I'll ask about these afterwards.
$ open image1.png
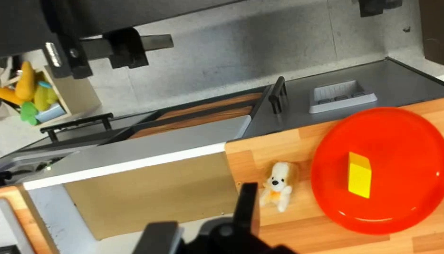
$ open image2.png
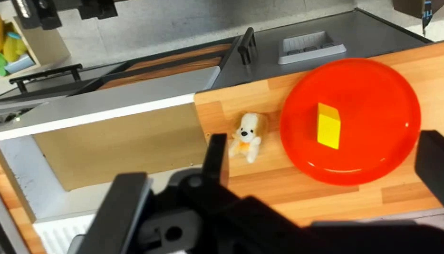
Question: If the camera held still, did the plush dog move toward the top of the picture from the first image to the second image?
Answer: yes

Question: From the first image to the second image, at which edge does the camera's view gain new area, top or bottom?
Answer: bottom

